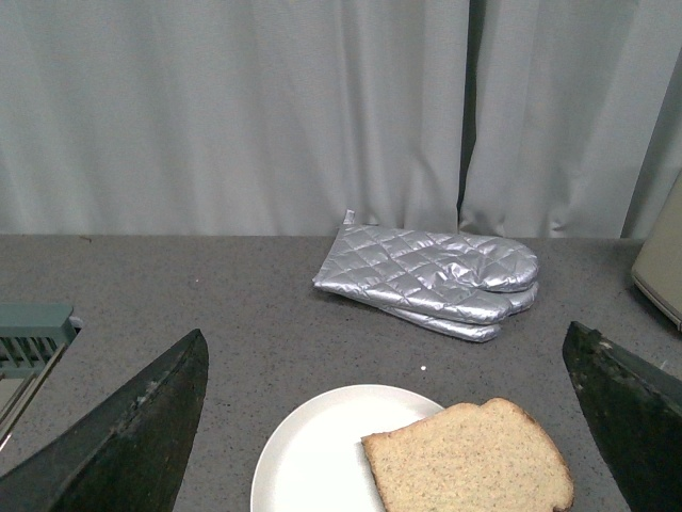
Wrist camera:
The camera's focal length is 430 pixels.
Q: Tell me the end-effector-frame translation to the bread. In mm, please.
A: right 89, down 223, forward 125
